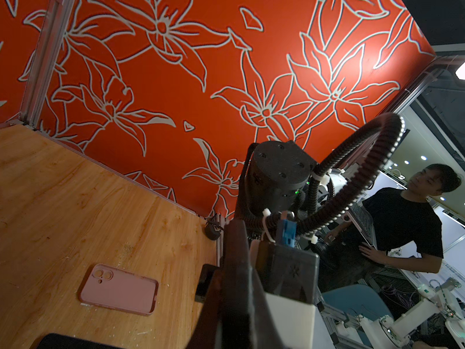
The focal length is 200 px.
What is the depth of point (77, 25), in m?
0.559
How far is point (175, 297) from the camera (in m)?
0.487
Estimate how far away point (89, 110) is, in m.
0.657
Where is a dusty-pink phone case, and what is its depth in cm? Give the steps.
Position in the image: (119, 290)
Endpoints: (82, 281), (156, 296)
Apparent size = sqrt((156 - 82)**2 + (296 - 281)**2) = 76 px
True size ~ 15.4 cm
Distance = focal length * true size / apparent size = 200 * 15.4 / 76 = 40.5 cm
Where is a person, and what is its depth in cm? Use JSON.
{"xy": [406, 217], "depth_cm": 127.7}
